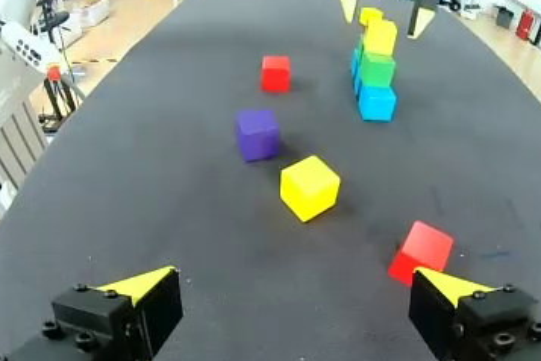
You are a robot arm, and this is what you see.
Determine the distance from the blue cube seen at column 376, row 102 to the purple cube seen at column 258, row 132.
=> 13.1 cm
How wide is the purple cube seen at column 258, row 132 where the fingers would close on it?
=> 3.4 cm
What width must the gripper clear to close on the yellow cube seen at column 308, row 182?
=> 4.0 cm
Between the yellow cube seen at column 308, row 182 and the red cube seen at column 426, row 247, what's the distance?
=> 8.9 cm
